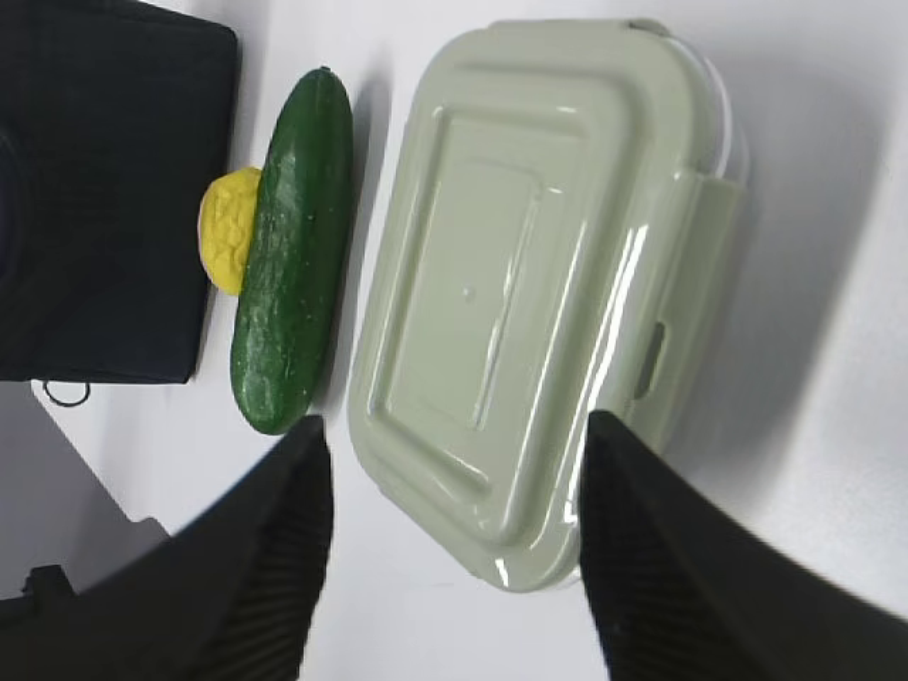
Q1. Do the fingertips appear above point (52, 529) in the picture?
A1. Yes.

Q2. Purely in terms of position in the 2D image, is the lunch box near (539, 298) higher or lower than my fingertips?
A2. The lunch box near (539, 298) is higher in the 2D image.

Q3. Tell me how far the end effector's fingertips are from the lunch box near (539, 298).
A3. It's 5.7 cm.

